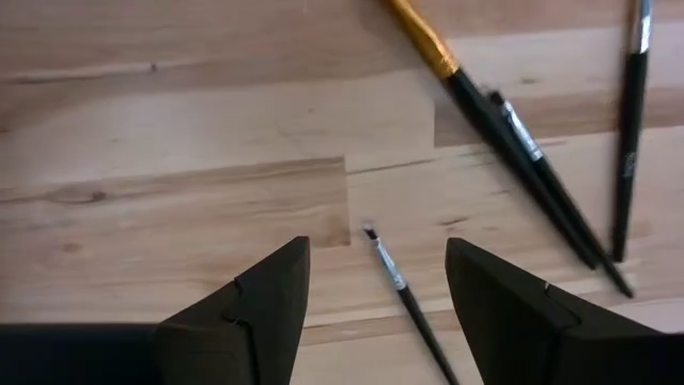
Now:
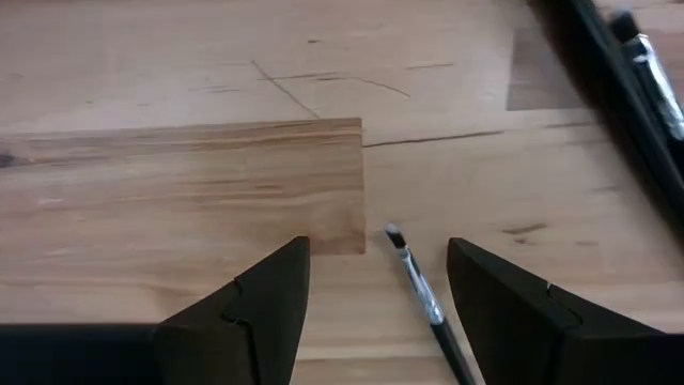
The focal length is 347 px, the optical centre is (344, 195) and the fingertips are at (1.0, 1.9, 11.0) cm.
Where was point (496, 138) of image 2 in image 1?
[429, 164]
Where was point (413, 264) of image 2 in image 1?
[382, 249]
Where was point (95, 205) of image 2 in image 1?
[161, 224]
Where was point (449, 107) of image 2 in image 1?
[399, 146]
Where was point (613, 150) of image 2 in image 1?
[502, 167]
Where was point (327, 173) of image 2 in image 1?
[323, 192]
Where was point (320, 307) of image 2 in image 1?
[318, 285]
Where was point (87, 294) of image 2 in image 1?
[148, 289]
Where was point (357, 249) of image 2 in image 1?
[345, 242]
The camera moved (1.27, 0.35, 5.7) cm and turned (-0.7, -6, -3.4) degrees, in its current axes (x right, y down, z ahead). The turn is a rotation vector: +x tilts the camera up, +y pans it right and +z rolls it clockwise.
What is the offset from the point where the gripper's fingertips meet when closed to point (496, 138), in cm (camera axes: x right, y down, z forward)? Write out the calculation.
In image 1: (429, 164)
Lens distortion: small
Without the rotation = (429, 164) rotated by (0.7, 6, 3.4) degrees = (471, 165)
Disparity in y = 165 - 138 = 27 px
Pixels from centre = 165 - 195 = -30 px
Depth = (focal length * move down - pixels from centre * move ahead) / disparity = (347 * 0.35 - (-30) * 5.7) / 27 = (121.45 - (-171)) / 27 = 292.45 / 27 = 10.8 cm
Right of the camera = (x - centre x) * depth / focal length = (496 - 344) * 10.8 / 347 = 4.7 cm
Down from the camera = (y - centre y) * depth / focal length = (138 - 195) * 10.8 / 347 = -1.8 cm
From the fingertips = (right, down, depth) - fingertips = (4.7, -1.8, 10.8) - (1.0, 1.9, 11.0) = (3.7, -3.7, -0.2) cm
Is that point where the fingertips would close? no
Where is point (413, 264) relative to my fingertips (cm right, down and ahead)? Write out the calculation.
In image 1: (382, 249)
Lens distortion: small
Without the rotation = (382, 249) rotated by (0.7, 6, 3.4) degrees = (416, 249)
Disparity in y = 249 - 264 = -15 px
Pixels from centre = 249 - 195 = 54 px
Depth = (focal length * move down - pixels from centre * move ahead) / disparity = (347 * 0.35 - 54 * 5.7) / (-15) = (121.45 - 307.8) / (-15) = -186.35 / (-15) = 12.4 cm
Right of the camera = (x - centre x) * depth / focal length = (413 - 344) * 12.4 / 347 = 2.5 cm
Down from the camera = (y - centre y) * depth / focal length = (264 - 195) * 12.4 / 347 = 2.5 cm
From the fingertips = (right, down, depth) - fingertips = (2.5, 2.5, 12.4) - (1.0, 1.9, 11.0) = (1.5, 0.6, 1.4) cm
Is that point where the fingertips would close? maybe
